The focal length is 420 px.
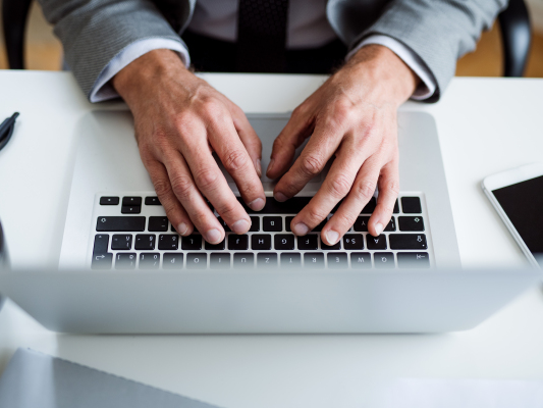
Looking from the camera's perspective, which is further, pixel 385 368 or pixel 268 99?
pixel 268 99

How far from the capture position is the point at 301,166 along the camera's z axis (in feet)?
1.59

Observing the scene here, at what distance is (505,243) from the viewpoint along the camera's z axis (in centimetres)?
49

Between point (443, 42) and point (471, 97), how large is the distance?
3.7 inches

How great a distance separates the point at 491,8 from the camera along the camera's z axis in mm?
648

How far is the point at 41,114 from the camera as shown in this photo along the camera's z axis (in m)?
0.59

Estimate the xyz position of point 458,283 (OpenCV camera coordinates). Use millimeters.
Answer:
(129, 54, 285)

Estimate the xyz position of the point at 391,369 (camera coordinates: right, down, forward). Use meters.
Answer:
(0.12, 0.17, 0.42)

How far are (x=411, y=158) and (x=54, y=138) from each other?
48cm

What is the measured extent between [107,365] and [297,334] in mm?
194

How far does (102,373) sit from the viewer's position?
1.36 feet

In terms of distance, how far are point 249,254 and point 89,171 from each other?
23 centimetres

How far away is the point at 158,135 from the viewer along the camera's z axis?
528 millimetres

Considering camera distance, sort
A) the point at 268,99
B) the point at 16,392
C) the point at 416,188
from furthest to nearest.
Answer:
1. the point at 268,99
2. the point at 416,188
3. the point at 16,392

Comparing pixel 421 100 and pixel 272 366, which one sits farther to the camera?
pixel 421 100

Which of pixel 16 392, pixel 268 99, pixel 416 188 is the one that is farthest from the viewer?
pixel 268 99

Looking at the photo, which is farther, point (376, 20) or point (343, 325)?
point (376, 20)

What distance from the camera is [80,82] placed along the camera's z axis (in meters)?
0.59

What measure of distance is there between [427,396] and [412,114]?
0.37 metres

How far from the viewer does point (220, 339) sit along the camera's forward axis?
17.2 inches

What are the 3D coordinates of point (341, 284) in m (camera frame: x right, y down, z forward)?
(0.05, 0.06, 0.29)

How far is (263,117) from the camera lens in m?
0.59

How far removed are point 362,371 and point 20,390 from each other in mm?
326
